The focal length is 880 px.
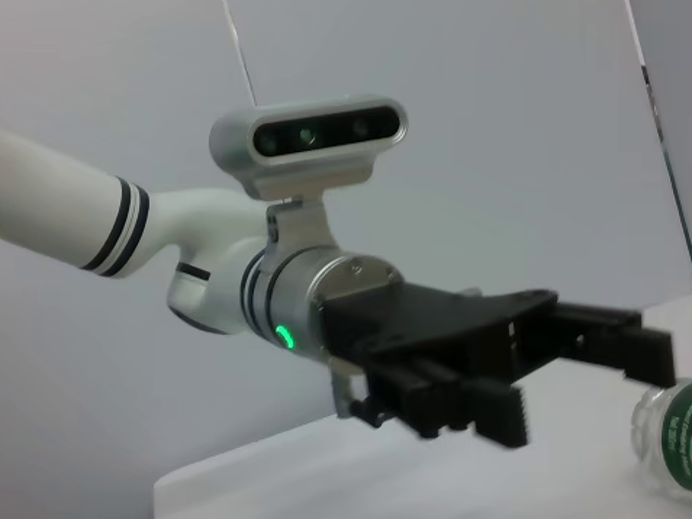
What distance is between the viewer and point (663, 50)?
88.9cm

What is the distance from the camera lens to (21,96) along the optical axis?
2.706ft

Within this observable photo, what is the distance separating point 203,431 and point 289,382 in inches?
3.77

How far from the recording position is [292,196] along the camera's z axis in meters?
0.47

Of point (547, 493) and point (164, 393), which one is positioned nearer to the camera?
point (547, 493)

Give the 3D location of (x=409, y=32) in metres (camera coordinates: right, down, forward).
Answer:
(0.065, -0.231, 0.887)

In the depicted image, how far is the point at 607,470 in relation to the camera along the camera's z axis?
21.83 inches

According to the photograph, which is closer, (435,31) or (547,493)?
(547,493)

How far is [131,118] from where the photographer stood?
2.769ft

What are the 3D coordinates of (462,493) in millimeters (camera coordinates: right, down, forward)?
(76, 154, 583)

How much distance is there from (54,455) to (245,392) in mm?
187

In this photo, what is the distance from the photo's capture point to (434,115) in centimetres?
89.6

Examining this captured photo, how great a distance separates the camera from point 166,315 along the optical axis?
0.86m

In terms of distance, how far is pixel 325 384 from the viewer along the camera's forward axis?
89.2cm

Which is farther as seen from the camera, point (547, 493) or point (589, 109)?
point (589, 109)

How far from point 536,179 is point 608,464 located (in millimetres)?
417

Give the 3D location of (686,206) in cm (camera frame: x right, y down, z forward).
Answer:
(36.1, -5.6, 93.4)

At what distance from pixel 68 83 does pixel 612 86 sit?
552 mm

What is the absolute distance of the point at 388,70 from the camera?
34.85 inches

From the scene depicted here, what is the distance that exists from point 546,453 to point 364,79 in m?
0.43

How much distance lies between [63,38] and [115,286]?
0.24m
